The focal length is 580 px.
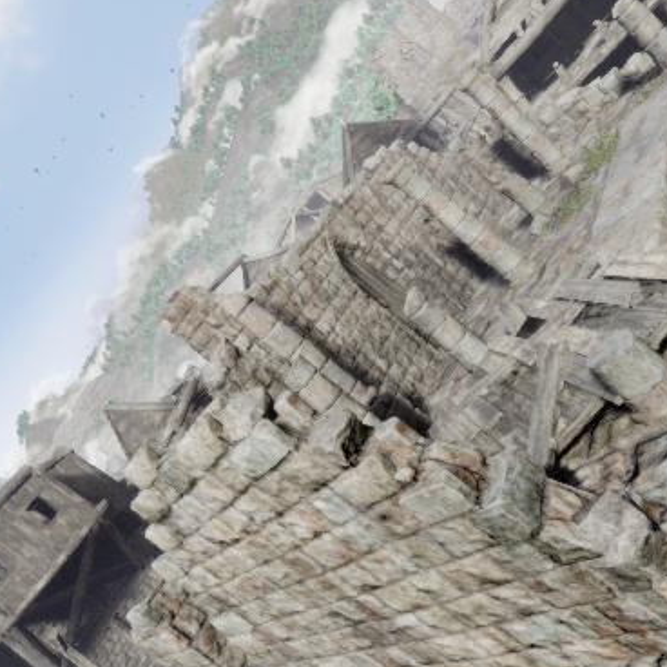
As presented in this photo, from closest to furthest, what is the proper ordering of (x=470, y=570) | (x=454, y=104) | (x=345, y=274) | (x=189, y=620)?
(x=470, y=570)
(x=189, y=620)
(x=345, y=274)
(x=454, y=104)

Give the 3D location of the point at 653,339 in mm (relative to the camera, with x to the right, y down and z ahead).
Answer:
(3716, 159, 7669)

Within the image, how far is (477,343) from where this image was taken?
467 inches

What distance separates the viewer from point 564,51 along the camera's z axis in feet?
81.6

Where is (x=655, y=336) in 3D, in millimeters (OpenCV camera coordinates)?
(3734, 117, 7675)

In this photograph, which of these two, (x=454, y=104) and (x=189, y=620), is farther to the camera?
(x=454, y=104)

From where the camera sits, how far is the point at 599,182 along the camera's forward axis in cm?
1577

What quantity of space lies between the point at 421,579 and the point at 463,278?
536 inches

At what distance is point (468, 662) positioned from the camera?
5871 mm

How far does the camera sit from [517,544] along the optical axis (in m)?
4.63

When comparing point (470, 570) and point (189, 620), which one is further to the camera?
point (189, 620)

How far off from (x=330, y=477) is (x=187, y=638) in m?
4.85

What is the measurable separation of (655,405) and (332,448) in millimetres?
4196

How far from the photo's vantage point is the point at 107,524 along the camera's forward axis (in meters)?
19.5

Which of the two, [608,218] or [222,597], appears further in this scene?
[608,218]

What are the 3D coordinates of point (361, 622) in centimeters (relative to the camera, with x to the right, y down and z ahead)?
(32, 325, 623)

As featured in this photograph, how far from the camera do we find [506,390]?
992 centimetres

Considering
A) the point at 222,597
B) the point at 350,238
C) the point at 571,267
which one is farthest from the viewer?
the point at 350,238

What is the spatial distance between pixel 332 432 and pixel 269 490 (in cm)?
108

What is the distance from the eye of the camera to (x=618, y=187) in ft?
42.0

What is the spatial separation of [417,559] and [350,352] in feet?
28.7

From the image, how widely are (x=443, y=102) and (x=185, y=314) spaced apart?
37206 mm

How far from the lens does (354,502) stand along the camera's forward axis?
5.08 meters
